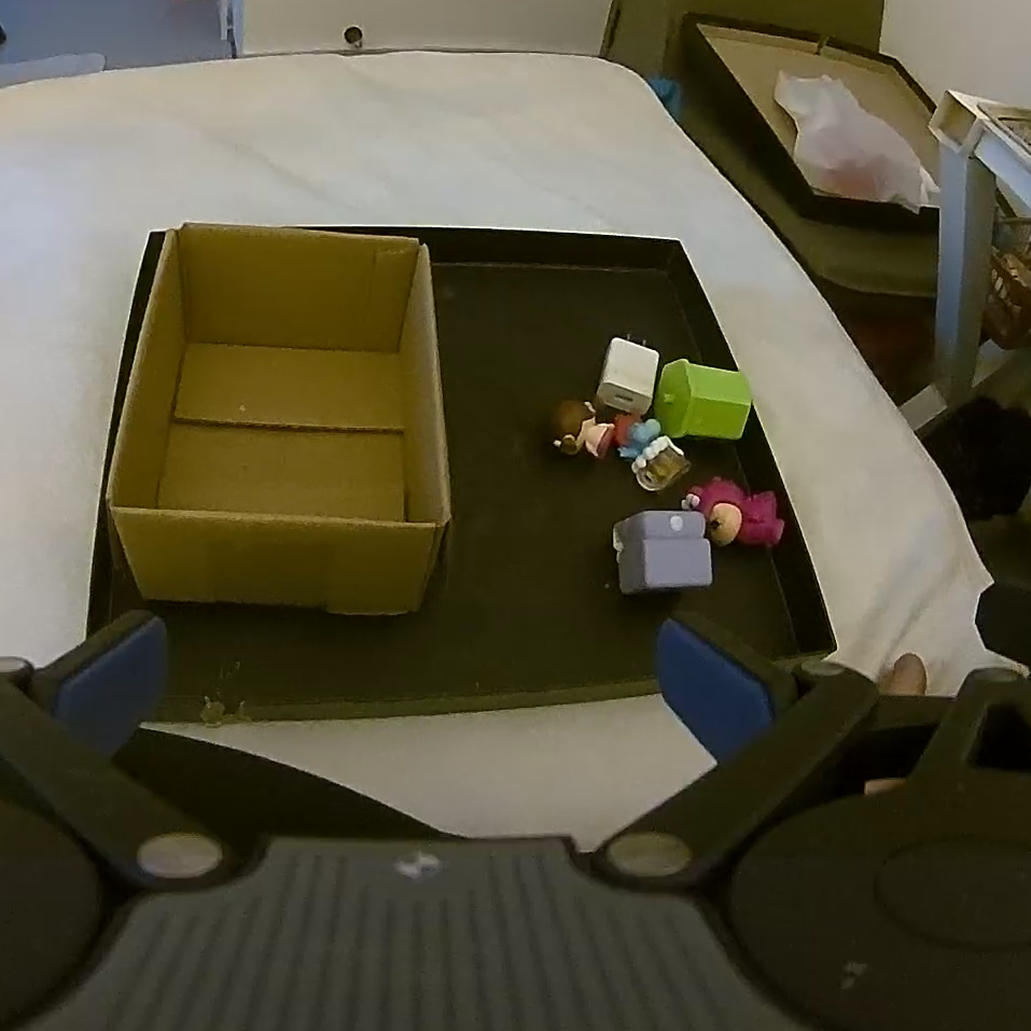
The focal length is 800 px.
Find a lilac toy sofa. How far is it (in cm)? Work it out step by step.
Location: (664, 553)
Opposite edges: (658, 510), (665, 592)
Apparent size = √((665 − 658)² + (592 − 510)²) = 82 px
Physical size ≈ 4.5 cm
Depth = focal length × physical size / apparent size = 800 × 4.5 / 82 = 43.9 cm
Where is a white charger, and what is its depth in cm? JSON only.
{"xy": [626, 375], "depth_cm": 51.8}
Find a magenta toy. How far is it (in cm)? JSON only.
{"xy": [737, 512], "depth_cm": 44.8}
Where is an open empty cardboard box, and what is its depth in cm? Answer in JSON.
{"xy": [279, 418], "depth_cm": 47.3}
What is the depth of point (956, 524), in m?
0.479
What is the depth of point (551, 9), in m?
1.747
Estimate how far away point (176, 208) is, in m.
0.627
